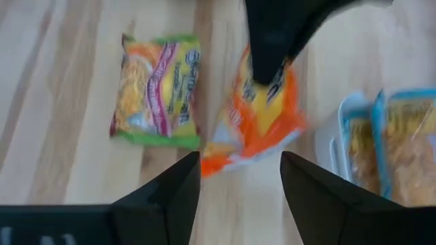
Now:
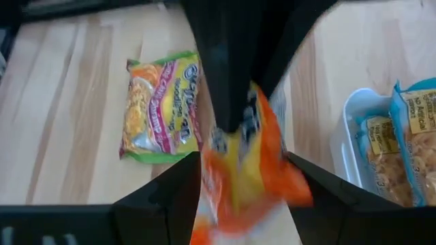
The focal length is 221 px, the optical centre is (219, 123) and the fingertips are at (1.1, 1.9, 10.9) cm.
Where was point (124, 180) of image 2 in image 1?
[113, 160]
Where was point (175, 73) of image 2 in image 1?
[175, 56]
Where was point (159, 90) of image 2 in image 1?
[158, 71]
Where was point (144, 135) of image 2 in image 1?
[140, 115]
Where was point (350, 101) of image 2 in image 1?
[344, 103]
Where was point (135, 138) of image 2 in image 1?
[130, 117]
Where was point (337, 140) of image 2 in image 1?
[325, 136]
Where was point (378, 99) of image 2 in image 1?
[363, 103]
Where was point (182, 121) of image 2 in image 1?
[181, 105]
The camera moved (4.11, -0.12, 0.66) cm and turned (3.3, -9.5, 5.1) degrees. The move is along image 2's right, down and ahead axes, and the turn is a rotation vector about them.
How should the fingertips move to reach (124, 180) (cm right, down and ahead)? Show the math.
Same point in image 1: (113, 160)
Lens distortion: small
Without the rotation = (113, 160) rotated by (-3.3, 9.5, -5.1) degrees = (158, 178)
Parallax in x = 158 − 124 = 34 px
Pixels from centre = 158 − 219 = -61 px
Depth = (focal length × move right − pixels from centre × move ahead) / parallax = (221 × 4.11 − (-61) × 0.66) / 34 = (908.31 − (-40.26)) / 34 = 948.57 / 34 = 27.9 cm
Right of the camera = (x − centre x) × depth / focal length = (124 − 219) × 27.9 / 221 = -12.0 cm
Down from the camera = (y − centre y) × depth / focal length = (180 − 123) × 27.9 / 221 = 7.2 cm
Offset = (right, down, depth) − fingertips = (-12.0, 7.2, 27.9) − (1.1, 1.9, 10.9) = (-13.1, 5.3, 17.0) cm
Between the fingers? no
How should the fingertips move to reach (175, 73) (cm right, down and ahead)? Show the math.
Same point in image 1: (175, 56)
Lens distortion: small
Without the rotation = (175, 56) rotated by (-3.3, 9.5, -5.1) degrees = (208, 73)
Parallax in x = 208 − 175 = 33 px
Pixels from centre = 208 − 219 = -11 px
Depth = (focal length × move right − pixels from centre × move ahead) / parallax = (221 × 4.11 − (-11) × 0.66) / 33 = (908.31 − (-7.26)) / 33 = 915.57 / 33 = 27.7 cm
Right of the camera = (x − centre x) × depth / focal length = (175 − 219) × 27.7 / 221 = -5.5 cm
Down from the camera = (y − centre y) × depth / focal length = (73 − 123) × 27.7 / 221 = -6.3 cm
Offset = (right, down, depth) − fingertips = (-5.5, -6.3, 27.7) − (1.1, 1.9, 10.9) = (-6.6, -8.2, 16.8) cm
Between the fingers? no
